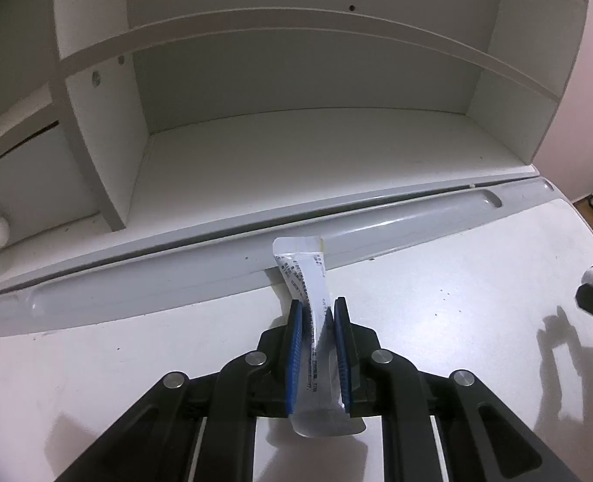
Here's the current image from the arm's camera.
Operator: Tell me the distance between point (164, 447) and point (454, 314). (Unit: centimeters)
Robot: 19 cm
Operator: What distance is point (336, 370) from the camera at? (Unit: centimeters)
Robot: 10 cm
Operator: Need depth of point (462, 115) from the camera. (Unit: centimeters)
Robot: 34 cm
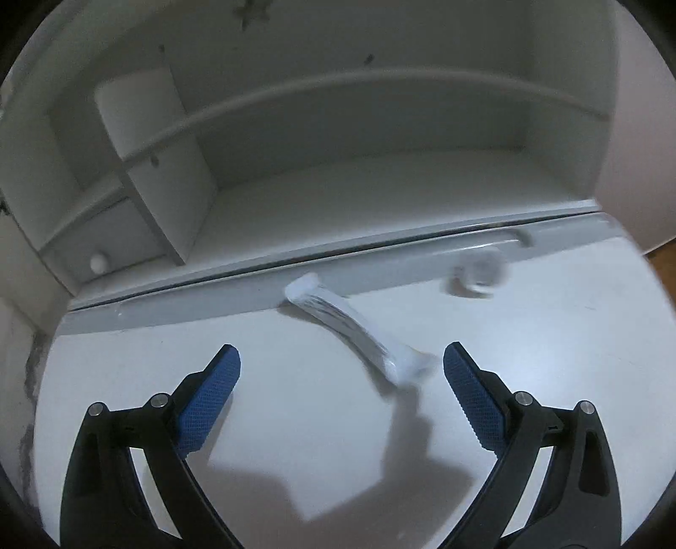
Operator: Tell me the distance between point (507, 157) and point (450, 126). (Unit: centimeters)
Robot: 10 cm
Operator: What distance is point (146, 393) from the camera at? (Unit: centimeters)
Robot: 16 cm
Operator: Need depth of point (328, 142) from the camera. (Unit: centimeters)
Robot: 29 cm
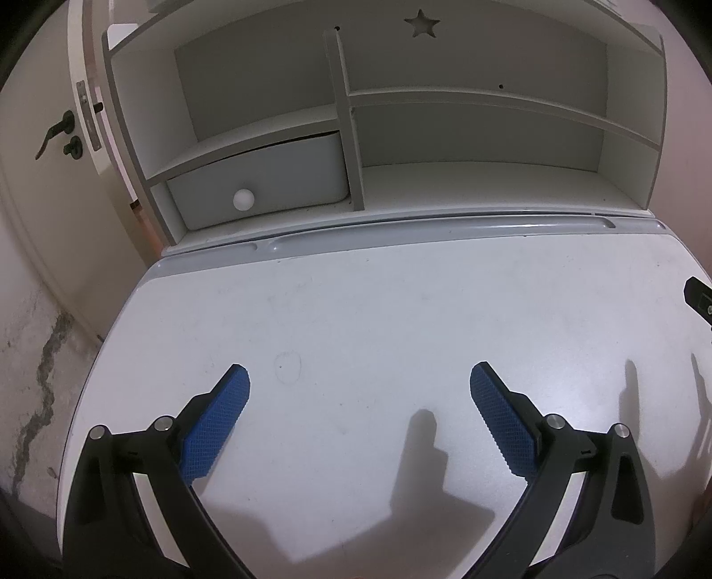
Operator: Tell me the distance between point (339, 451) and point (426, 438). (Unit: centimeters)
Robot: 5 cm
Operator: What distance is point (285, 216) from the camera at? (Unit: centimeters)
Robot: 32 cm
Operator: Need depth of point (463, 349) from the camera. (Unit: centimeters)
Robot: 18 cm
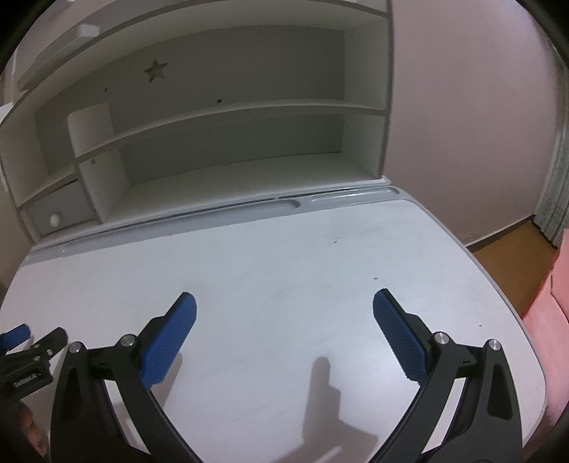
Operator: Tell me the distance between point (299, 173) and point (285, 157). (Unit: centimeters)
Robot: 8 cm
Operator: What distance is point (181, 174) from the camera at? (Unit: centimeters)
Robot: 41 cm
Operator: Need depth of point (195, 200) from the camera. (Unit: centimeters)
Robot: 32 cm
